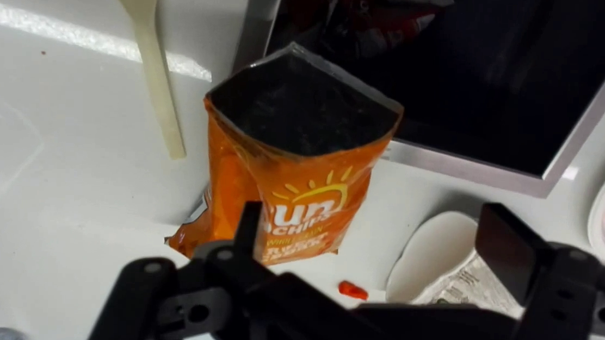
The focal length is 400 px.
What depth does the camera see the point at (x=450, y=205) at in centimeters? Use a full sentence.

From the viewpoint of this photo, the point at (x=450, y=205) is 33.8 centimeters away.

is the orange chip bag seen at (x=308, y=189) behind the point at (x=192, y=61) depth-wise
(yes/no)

No.

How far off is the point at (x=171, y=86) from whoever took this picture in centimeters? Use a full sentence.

From where the picture was taken, the point at (x=171, y=86) is about 25.0 centimeters away.

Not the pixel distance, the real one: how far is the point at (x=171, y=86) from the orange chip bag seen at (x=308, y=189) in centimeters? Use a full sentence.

The point at (x=171, y=86) and the orange chip bag seen at (x=308, y=189) sit about 11.9 centimeters from each other.

